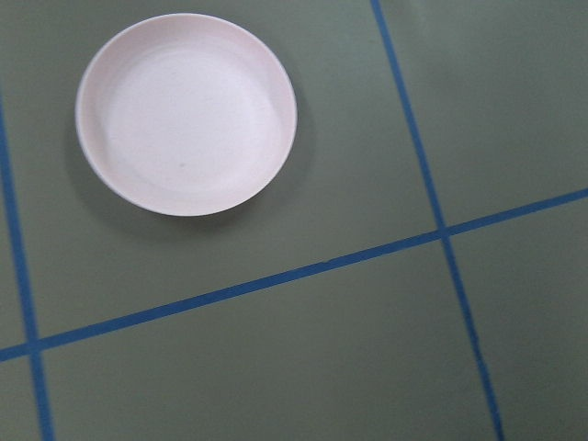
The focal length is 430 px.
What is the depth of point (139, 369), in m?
0.382
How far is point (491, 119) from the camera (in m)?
0.498
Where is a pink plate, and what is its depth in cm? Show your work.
Pixel: (186, 101)
Opposite edges: (75, 114), (296, 114)
Size in the image = 296 − 75 = 221 px
True size ≈ 20.2 cm
Depth = focal length × true size / size in the image = 430 × 20.2 / 221 = 39.3 cm
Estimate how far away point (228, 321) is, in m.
0.404
